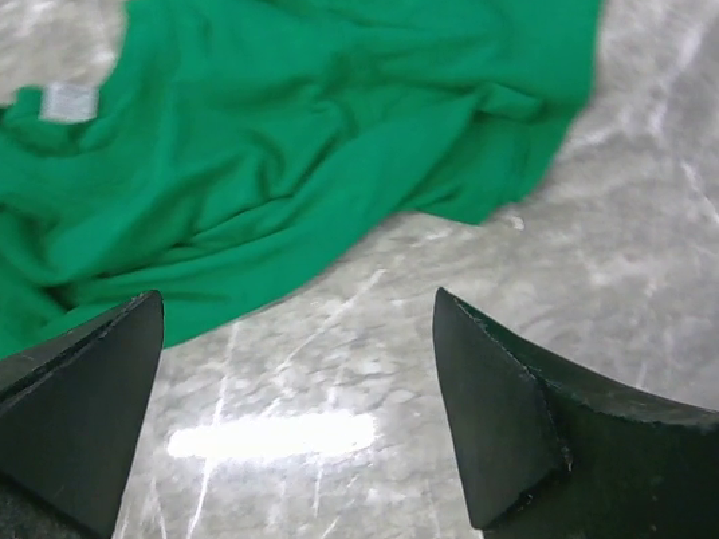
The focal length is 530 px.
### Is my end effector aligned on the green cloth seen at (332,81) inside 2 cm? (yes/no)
No.

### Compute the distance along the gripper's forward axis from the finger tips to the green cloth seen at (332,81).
18.2 cm.

